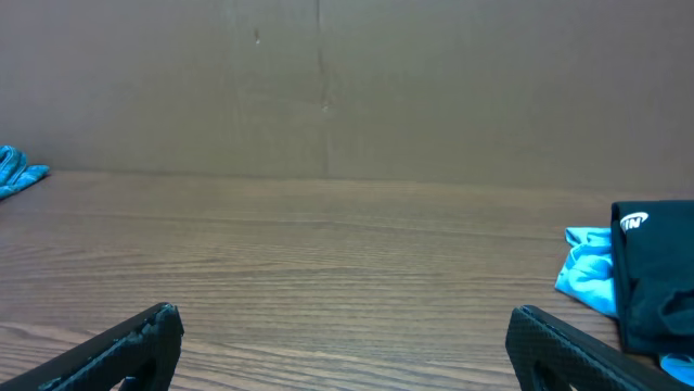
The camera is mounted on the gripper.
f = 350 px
The sideways correction needed to align the end effector with the white logo is 290 millimetres right.
Depth-wise, along the approach, the white logo lies in front of the fingers by 239 millimetres.
